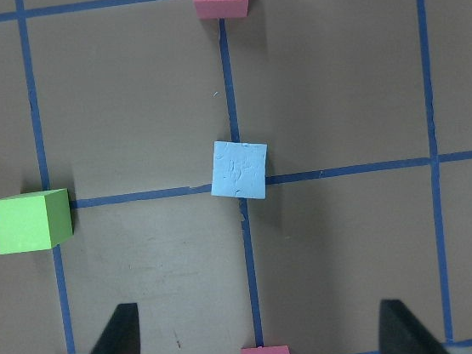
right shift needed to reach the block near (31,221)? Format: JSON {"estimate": false}
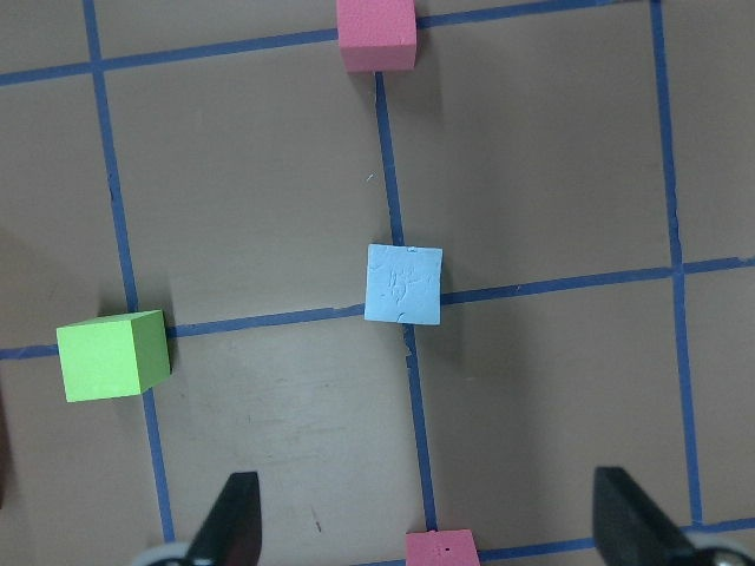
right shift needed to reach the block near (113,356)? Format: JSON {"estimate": false}
